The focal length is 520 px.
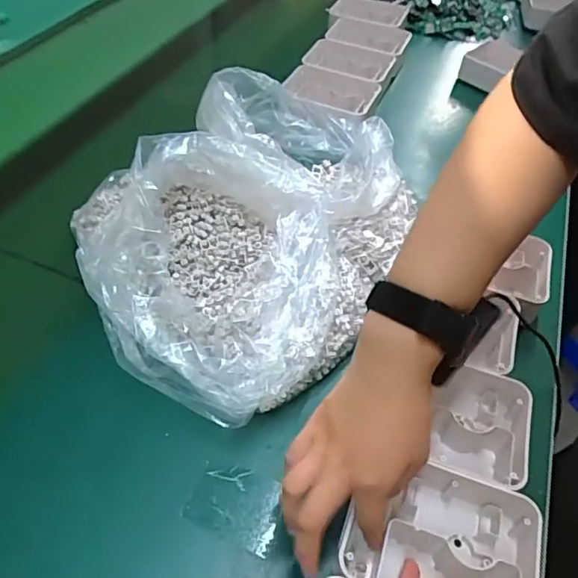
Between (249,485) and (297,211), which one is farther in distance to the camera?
(297,211)

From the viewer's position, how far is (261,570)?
0.37 m

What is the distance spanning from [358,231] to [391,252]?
0.137ft

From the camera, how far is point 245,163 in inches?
19.51

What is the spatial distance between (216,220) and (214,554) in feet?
1.03

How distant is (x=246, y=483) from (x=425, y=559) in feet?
0.46

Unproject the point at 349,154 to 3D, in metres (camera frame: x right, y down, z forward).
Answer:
(0.072, -0.159, 0.614)

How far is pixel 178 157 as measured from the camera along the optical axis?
18.96 inches

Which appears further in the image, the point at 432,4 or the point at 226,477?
the point at 432,4

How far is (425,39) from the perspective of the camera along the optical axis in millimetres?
930

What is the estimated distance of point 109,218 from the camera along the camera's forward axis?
20.61 inches

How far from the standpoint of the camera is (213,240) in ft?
1.74

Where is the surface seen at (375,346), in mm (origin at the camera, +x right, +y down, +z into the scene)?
(55, 36, 331)

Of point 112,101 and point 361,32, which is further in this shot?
point 361,32

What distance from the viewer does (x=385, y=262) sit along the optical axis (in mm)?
540

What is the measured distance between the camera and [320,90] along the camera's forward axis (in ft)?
2.40

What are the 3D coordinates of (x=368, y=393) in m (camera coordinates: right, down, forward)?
(0.050, 0.066, 0.329)

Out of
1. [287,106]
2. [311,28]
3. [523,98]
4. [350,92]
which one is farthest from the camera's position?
[311,28]

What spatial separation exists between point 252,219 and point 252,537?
12.27 inches

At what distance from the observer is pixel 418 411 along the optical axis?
32.3 cm

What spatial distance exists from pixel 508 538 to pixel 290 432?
18.2 centimetres

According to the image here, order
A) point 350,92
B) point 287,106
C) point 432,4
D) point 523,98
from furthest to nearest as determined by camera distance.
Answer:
point 432,4
point 350,92
point 287,106
point 523,98

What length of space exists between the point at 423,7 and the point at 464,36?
0.305 ft
